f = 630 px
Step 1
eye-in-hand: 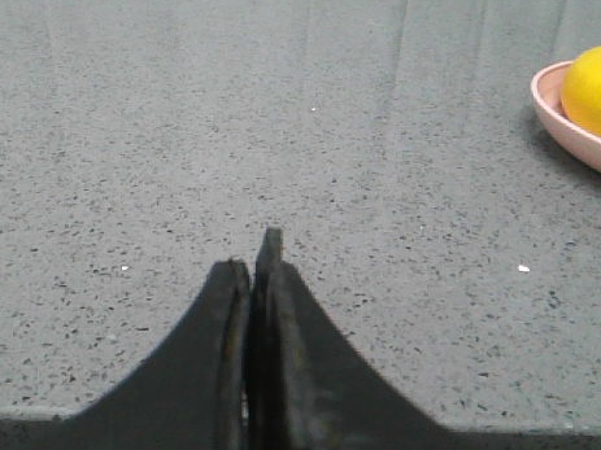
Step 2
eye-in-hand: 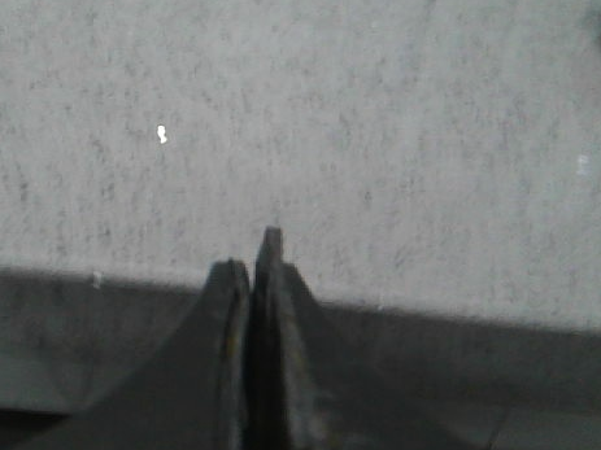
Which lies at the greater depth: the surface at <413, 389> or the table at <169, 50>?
the table at <169, 50>

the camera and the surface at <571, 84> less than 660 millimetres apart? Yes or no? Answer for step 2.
yes

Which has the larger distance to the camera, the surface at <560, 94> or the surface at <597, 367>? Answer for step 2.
the surface at <560, 94>

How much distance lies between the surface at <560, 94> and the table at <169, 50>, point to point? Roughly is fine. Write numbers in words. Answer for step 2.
one hundred seventy-six millimetres

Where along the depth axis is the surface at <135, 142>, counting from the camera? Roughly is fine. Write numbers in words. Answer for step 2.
two hundred twenty-four millimetres

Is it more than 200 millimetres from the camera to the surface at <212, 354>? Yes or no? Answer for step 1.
no

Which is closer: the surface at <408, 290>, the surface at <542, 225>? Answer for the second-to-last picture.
the surface at <408, 290>

